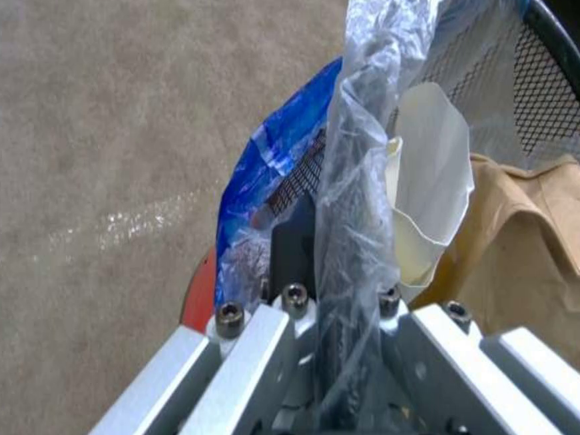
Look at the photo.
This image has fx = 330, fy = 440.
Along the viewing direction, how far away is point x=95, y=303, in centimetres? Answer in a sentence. Point x=95, y=303 appears at a camera distance of 43.4 cm.
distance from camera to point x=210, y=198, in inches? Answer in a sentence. The depth of point x=210, y=198 is 21.9 in.
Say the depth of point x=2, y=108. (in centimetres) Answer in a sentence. The depth of point x=2, y=108 is 50.5 cm.
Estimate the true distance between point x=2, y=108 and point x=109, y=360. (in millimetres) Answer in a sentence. The vector from point x=2, y=108 to point x=109, y=360 has a length of 361 mm.
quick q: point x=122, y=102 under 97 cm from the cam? yes
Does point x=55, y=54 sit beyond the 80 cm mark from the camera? no
